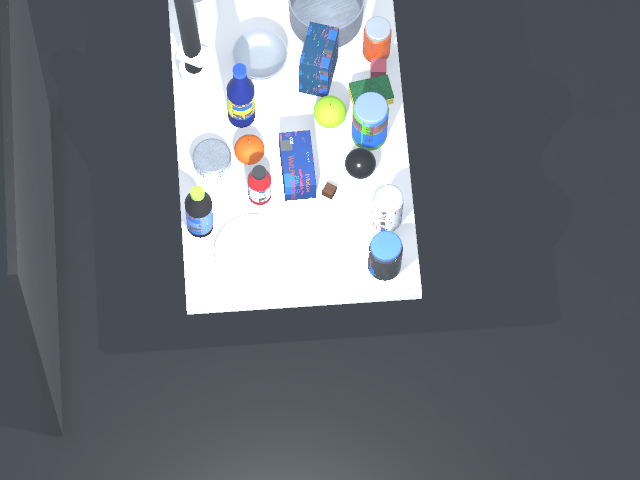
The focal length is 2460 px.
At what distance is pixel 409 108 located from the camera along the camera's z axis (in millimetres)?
6338

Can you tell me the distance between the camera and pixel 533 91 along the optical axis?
6361 millimetres

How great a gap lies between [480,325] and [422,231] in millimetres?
289

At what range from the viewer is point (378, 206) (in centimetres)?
525.4

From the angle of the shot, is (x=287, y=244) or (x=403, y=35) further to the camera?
(x=403, y=35)

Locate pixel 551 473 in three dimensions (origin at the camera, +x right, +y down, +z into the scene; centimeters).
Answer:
(56.2, 56.7, 597.1)

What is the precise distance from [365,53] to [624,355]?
1.128 m

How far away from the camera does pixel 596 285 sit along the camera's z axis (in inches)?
242.45

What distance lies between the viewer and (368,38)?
5.424 m

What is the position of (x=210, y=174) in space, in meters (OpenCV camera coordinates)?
(-0.240, -0.143, 5.381)

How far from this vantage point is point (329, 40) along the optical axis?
211.45 inches

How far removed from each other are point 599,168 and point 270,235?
4.111 ft

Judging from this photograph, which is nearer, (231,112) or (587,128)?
(231,112)

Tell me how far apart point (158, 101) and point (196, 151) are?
97.0 centimetres

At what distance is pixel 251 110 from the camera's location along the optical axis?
5396 mm

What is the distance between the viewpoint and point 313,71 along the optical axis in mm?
5376
